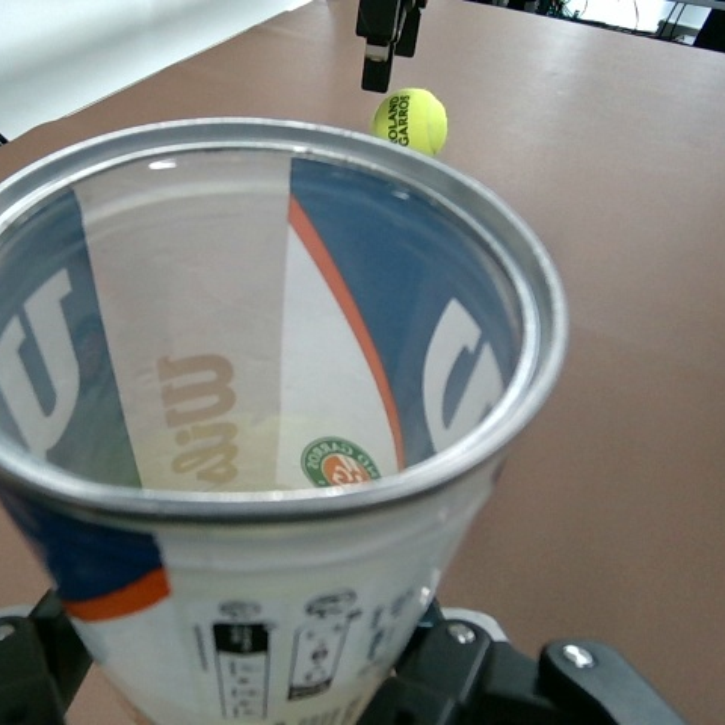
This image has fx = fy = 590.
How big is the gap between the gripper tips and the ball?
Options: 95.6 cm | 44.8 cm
44.8 cm
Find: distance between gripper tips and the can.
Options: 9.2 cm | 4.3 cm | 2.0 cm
4.3 cm
